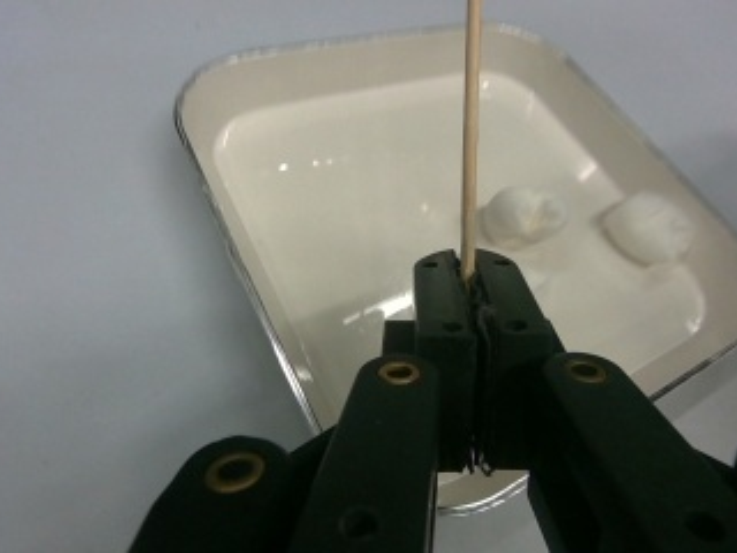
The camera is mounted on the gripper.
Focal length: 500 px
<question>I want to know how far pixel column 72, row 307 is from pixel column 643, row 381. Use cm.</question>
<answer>15.7 centimeters</answer>
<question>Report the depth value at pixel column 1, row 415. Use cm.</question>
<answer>11.8 centimeters</answer>
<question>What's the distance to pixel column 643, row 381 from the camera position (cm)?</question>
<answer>13.9 centimeters</answer>
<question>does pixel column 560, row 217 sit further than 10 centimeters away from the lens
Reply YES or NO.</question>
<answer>YES</answer>
